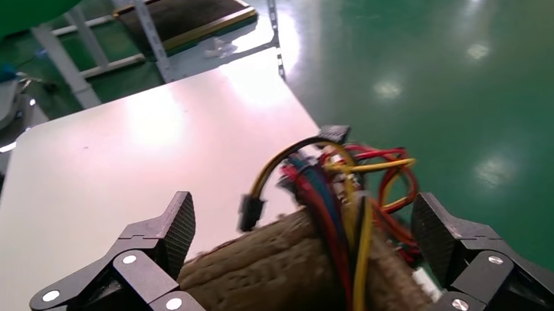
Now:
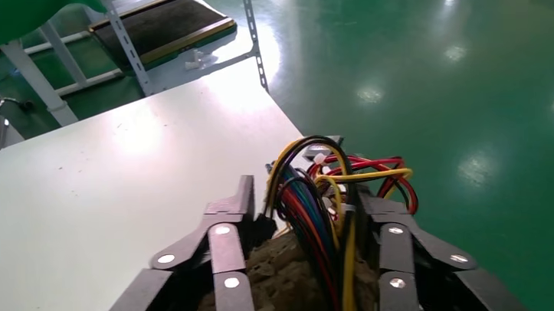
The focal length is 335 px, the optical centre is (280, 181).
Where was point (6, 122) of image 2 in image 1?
[32, 102]
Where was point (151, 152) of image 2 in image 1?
[170, 136]
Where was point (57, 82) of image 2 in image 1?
[82, 64]
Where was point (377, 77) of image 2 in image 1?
[396, 73]
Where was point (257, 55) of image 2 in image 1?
[276, 46]
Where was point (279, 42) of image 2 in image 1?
[299, 33]
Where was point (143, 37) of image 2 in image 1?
[166, 23]
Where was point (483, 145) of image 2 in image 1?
[500, 146]
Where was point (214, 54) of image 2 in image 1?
[234, 43]
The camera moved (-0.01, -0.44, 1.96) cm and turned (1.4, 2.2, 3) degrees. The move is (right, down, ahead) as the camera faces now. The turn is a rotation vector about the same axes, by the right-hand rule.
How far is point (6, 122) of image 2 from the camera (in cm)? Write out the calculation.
In image 1: (32, 102)
Lens distortion: small
Without the rotation = (32, 102) rotated by (-1.4, -2.2, -3) degrees = (9, 122)
Parallax in x = 9 - 6 = 3 px, too small to triangulate
Estimated depth: about 159.4 cm
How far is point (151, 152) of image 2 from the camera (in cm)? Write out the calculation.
In image 1: (170, 136)
Lens distortion: small
Without the rotation = (170, 136) rotated by (-1.4, -2.2, -3) degrees = (154, 150)
Parallax in x = 154 - 151 = 3 px, too small to triangulate
Estimated depth: about 64.3 cm
